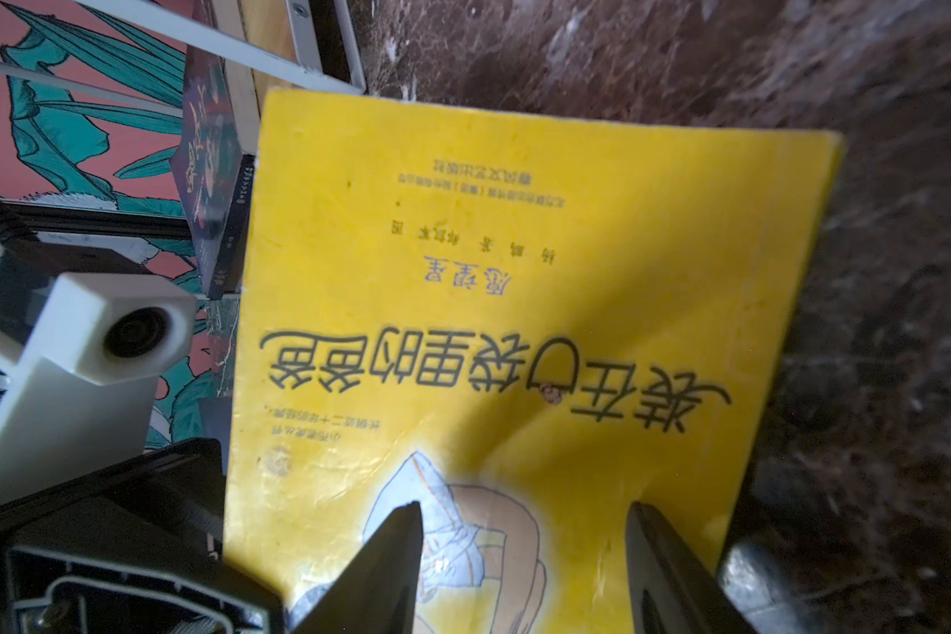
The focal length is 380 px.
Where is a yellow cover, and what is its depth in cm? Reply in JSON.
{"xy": [520, 296], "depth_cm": 9.0}
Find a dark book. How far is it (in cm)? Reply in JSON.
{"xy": [221, 116], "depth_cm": 25.7}
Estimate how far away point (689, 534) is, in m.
0.092
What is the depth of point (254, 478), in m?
0.106
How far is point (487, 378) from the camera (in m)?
0.092
